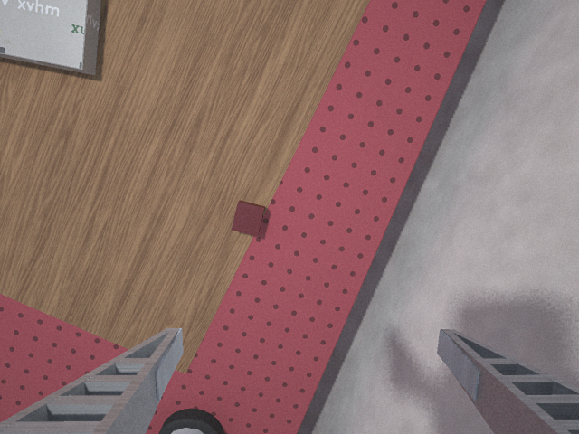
The block seen at [248, 218] appears at a camera distance of 37.5 cm.
The box seen at [51, 33] appears at a camera distance of 33.2 cm.
The spot at [352, 420] appears at a camera distance of 41.4 cm.
The spot at [576, 7] appears at a camera distance of 28.8 cm.
The spot at [52, 253] appears at a camera distance of 39.6 cm.
The spot at [318, 20] appears at a camera distance of 35.4 cm.
